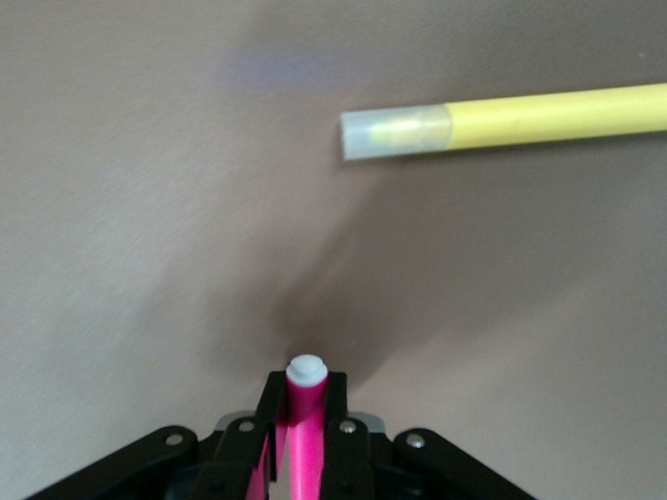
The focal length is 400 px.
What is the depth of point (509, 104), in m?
0.135
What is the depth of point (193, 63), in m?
0.131
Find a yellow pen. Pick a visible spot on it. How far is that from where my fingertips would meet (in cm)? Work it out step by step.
Where the fingertips would meet: pixel (309, 398), depth ≈ 16.4 cm
Yellow pen: pixel (626, 109), depth ≈ 13.6 cm
Forward = object depth − fingertip depth = 13.6 − 16.4 = -2.8 cm
Right of the fingertips ≈ 11.0 cm
Down from the fingertips ≈ -10.8 cm
Distance = √(forward² + right² + down²) = √((-2.8)² + 11.0² + (-10.8)²) = 15.7 cm
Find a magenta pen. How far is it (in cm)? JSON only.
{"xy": [306, 372], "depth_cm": 13.8}
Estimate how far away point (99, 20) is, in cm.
12.6
